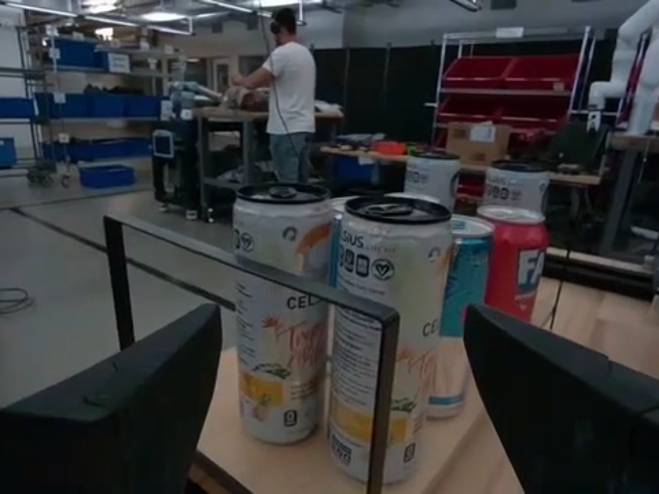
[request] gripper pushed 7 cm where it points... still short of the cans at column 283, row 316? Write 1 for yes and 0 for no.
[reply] 1
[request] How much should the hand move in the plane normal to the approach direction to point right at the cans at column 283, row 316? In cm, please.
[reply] 2.6 cm left, then 6.1 cm down.
